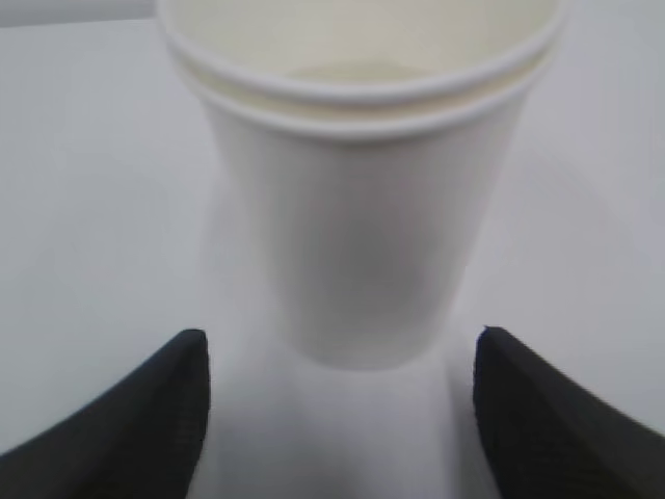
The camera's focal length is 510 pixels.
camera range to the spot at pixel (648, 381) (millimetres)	143
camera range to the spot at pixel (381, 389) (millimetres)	137
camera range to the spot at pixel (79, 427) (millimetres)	79
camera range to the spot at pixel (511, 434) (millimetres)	97
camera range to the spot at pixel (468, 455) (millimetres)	125
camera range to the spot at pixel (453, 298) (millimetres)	161
